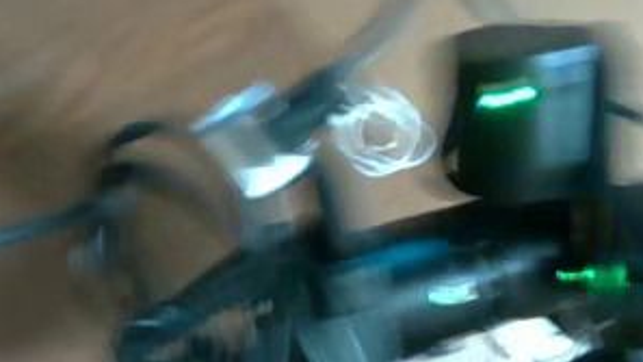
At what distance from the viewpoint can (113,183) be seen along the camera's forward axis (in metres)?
0.470

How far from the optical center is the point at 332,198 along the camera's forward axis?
11.13 inches

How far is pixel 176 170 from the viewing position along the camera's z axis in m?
0.536

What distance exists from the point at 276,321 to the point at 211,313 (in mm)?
25

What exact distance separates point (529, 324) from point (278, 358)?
0.120m

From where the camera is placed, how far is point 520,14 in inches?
32.36

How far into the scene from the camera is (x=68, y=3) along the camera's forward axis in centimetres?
54.9

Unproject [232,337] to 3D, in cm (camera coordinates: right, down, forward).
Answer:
(-3.6, 6.3, 28.2)

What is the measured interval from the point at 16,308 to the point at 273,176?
0.181 m

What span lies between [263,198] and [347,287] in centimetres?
5.2

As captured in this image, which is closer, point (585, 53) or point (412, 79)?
point (585, 53)

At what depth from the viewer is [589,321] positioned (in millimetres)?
292

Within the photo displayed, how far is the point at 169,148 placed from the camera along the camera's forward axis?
0.545m

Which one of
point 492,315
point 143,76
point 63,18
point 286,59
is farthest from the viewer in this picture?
point 286,59

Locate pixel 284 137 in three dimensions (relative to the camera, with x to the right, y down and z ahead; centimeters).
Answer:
(-1.5, -1.7, 27.2)

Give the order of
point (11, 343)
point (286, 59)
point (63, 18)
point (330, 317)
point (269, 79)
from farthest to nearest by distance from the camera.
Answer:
point (286, 59), point (269, 79), point (63, 18), point (11, 343), point (330, 317)

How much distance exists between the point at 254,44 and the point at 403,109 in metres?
0.218

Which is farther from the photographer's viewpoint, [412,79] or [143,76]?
[412,79]

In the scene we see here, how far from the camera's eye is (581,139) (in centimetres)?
27.3

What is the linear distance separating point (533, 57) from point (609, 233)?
76 millimetres

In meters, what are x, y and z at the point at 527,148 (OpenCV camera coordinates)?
(0.075, -0.012, 0.270)

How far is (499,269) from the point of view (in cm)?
28.7
